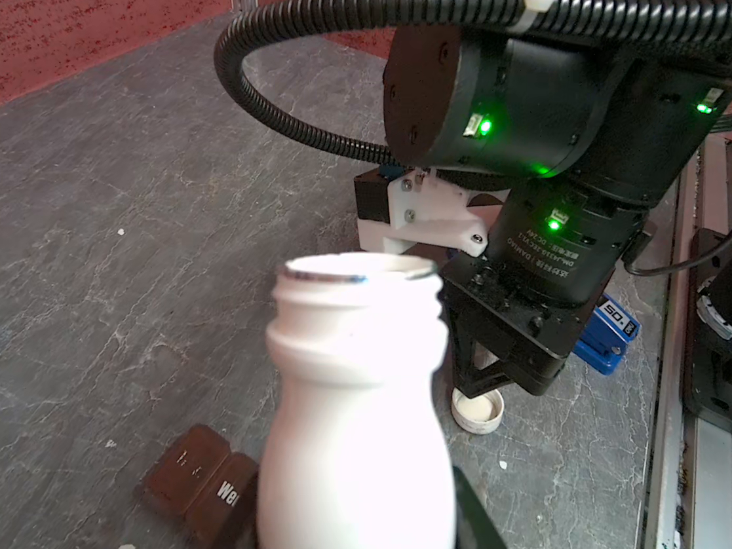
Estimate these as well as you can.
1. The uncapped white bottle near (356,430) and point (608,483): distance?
27.9cm
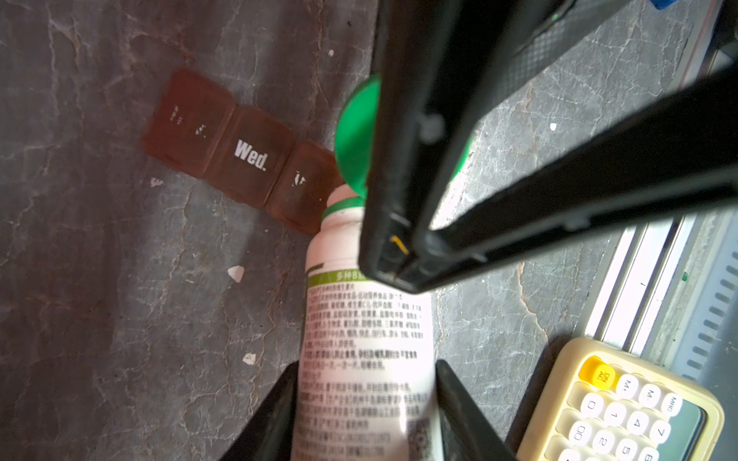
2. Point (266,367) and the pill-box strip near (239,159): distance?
11.3cm
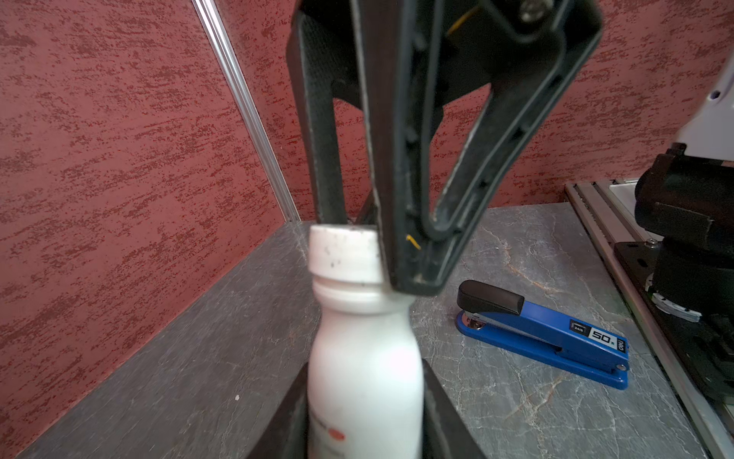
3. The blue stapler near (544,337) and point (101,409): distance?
58.4cm
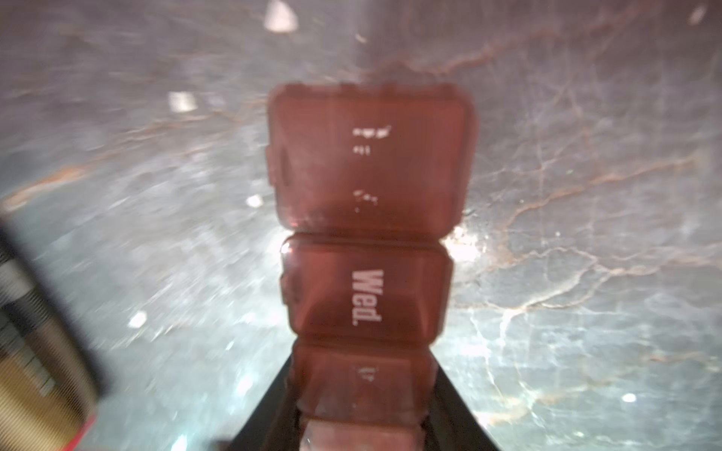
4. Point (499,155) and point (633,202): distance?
5.2cm
